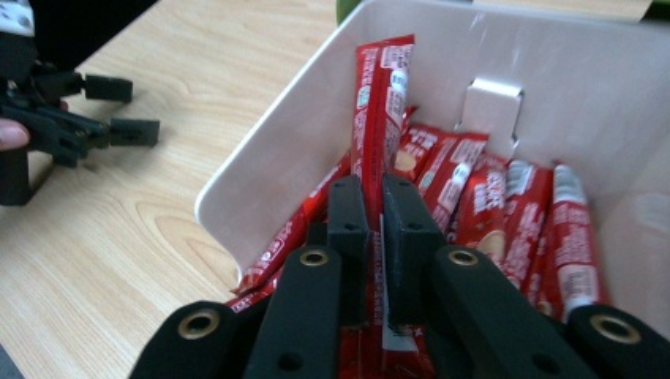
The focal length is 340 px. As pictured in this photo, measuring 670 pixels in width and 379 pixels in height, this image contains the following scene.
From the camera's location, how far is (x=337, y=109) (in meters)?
0.171

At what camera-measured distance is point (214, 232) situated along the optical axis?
13.0 cm

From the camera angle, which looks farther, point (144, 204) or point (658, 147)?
point (144, 204)

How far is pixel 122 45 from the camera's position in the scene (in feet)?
1.434

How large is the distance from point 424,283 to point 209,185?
0.082 metres

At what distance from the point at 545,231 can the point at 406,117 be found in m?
0.095

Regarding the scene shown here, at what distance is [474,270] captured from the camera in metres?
0.068

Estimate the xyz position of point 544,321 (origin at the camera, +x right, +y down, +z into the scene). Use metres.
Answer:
(0.033, 0.021, 0.054)

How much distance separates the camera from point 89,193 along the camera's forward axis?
301mm

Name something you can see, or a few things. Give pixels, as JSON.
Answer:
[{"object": "sticks", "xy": [506, 196]}]

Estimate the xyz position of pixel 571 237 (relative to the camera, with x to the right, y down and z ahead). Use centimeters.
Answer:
(8.9, 1.8, 12.9)

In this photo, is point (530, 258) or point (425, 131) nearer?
point (530, 258)

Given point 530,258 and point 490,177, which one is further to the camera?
point 490,177

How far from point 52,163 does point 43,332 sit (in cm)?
17.7

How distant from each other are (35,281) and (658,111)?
0.386m

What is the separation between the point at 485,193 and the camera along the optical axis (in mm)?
157

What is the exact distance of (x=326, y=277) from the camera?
6.7 centimetres

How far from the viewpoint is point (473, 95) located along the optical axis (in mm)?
172
